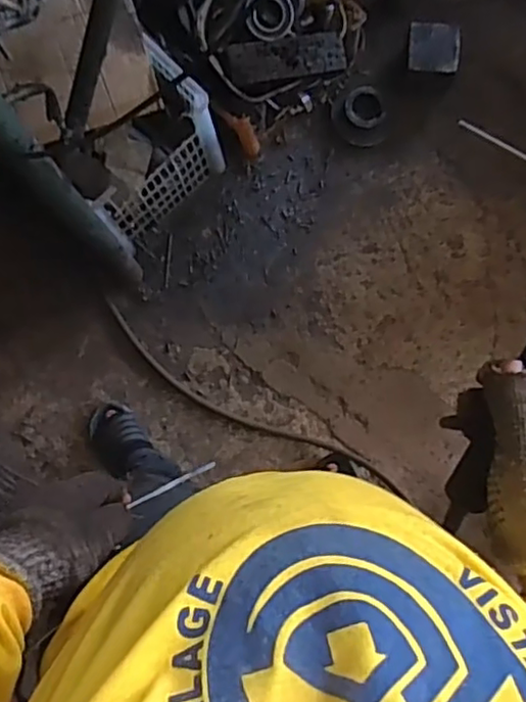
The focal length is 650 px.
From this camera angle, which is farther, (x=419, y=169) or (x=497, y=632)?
(x=419, y=169)

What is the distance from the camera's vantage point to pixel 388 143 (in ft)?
4.39

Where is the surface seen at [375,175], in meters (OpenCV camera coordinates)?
(0.230, -0.360, 1.333)

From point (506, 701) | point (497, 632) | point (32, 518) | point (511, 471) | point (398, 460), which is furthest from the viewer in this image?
point (398, 460)

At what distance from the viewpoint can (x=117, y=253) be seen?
3.783 feet

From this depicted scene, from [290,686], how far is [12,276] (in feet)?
4.04

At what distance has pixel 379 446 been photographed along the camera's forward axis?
125.3 cm

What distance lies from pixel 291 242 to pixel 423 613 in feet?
3.62

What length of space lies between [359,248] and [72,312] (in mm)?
598

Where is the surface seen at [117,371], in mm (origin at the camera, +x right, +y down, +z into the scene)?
(-292, 41, 1310)

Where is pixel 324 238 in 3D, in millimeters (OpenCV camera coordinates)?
(125, -229, 1327)

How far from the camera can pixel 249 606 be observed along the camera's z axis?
27.0 centimetres

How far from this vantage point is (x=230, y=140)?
1327mm

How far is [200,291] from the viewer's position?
132.2 centimetres

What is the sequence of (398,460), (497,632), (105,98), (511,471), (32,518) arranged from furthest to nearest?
(398,460) > (105,98) > (32,518) > (511,471) > (497,632)

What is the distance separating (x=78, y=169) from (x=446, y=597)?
1.14 meters

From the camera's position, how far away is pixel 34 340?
1.33 m

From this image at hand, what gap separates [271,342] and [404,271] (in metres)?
0.30

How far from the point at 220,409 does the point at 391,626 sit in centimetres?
103.6

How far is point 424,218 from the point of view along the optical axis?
4.282ft

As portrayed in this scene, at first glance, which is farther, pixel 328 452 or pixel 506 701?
pixel 328 452

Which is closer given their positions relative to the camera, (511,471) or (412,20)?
(511,471)

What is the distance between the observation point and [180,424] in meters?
1.29
